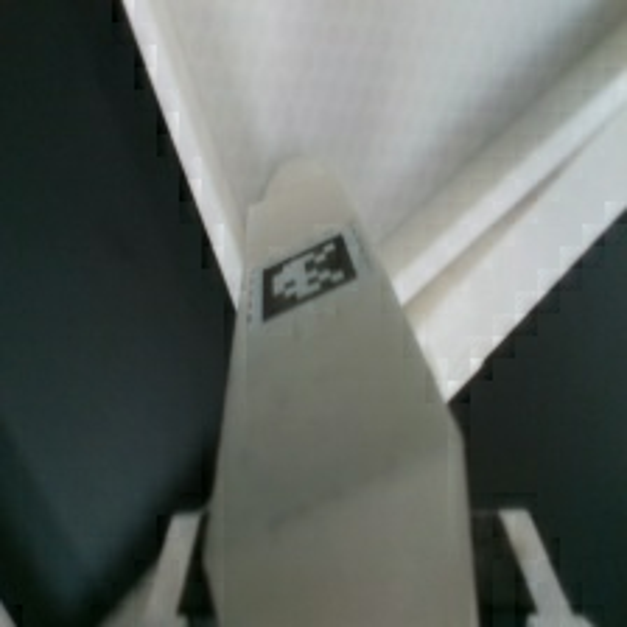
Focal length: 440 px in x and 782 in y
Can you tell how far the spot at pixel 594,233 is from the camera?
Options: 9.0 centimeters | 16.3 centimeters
16.3 centimeters
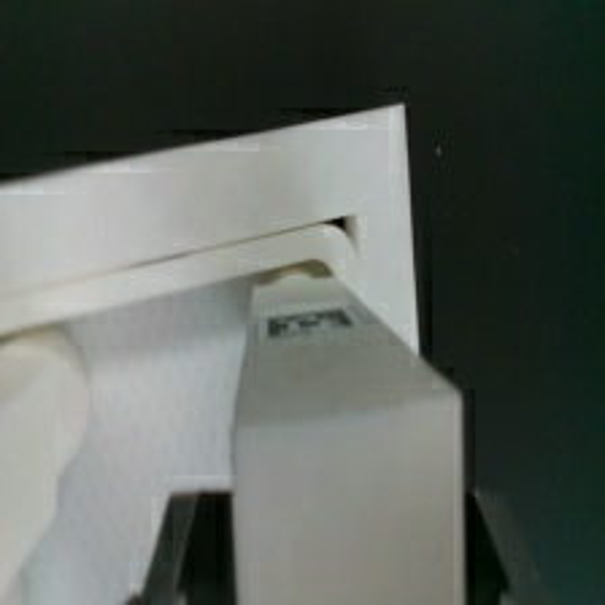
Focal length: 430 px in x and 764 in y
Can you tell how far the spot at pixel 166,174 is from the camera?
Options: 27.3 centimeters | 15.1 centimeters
15.1 centimeters
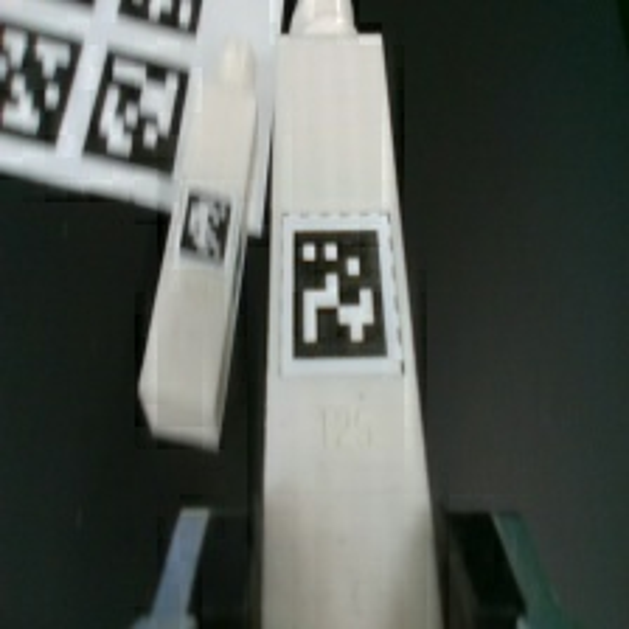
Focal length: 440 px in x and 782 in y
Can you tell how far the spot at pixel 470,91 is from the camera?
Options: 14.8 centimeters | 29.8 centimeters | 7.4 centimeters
29.8 centimeters
